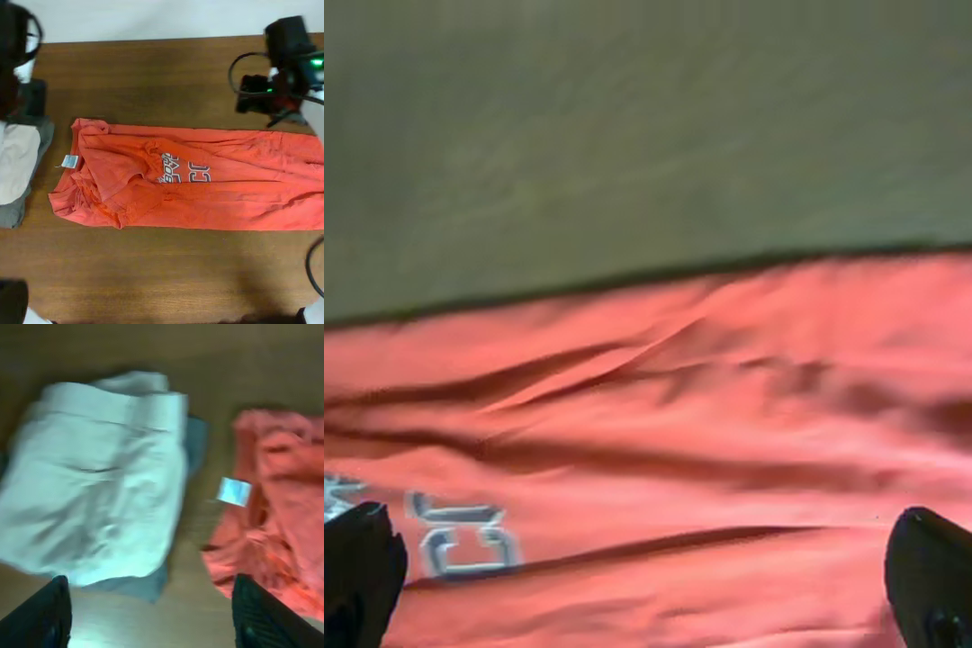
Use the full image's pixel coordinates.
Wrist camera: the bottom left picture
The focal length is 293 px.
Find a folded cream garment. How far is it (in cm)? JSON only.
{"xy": [90, 478], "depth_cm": 40.4}
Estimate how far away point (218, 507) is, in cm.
41.3
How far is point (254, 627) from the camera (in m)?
0.076
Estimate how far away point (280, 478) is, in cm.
35.6
